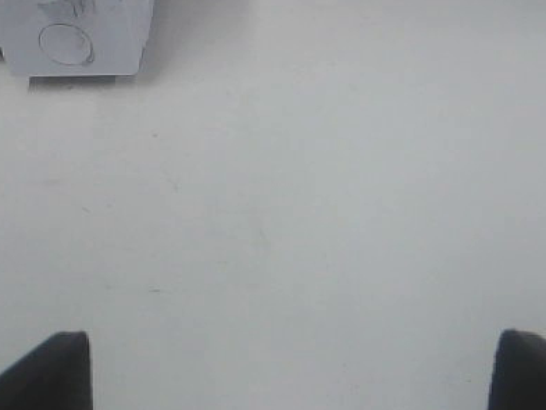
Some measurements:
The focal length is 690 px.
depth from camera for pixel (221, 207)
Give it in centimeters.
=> Relative to the camera, pixel (221, 207) sits at a depth of 45.7 cm.
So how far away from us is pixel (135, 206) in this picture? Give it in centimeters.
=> The camera sees pixel (135, 206) at a depth of 46.0 cm.
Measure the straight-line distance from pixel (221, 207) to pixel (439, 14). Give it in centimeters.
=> distance from pixel (221, 207) to pixel (439, 14) is roughly 27.3 cm
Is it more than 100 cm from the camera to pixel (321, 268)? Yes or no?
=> No
